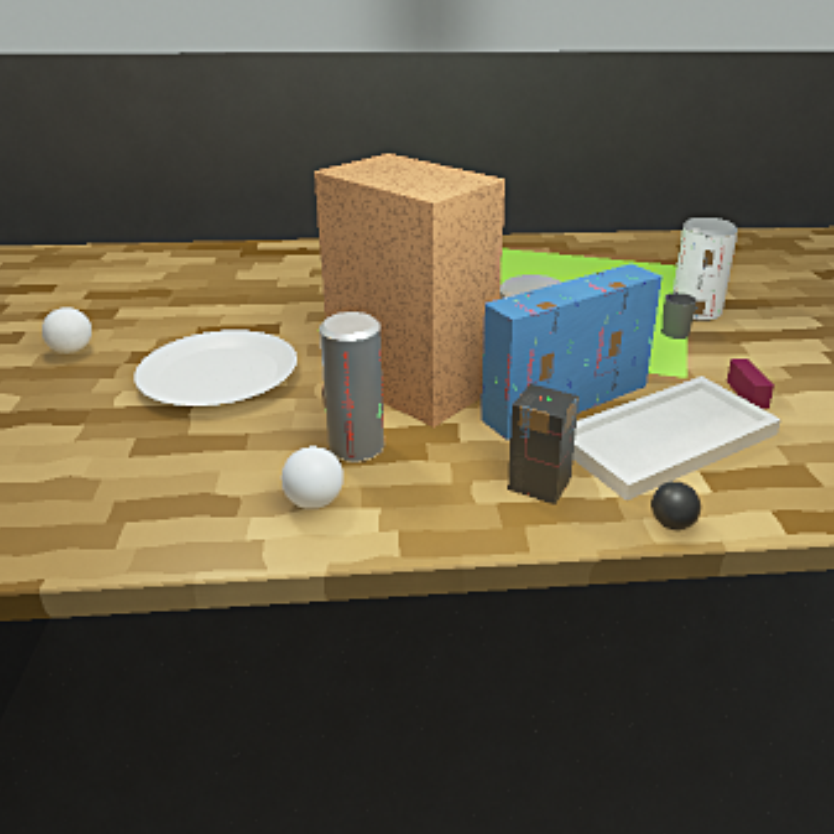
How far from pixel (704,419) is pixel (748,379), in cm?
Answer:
7.7
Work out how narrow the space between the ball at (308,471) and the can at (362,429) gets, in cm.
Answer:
3.3
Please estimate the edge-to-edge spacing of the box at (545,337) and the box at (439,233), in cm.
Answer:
2.7
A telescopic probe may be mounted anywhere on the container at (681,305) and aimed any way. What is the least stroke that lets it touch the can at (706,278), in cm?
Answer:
2.4
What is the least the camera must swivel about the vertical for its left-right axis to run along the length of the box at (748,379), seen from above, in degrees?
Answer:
86
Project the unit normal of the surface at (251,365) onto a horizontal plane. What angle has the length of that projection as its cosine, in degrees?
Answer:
90
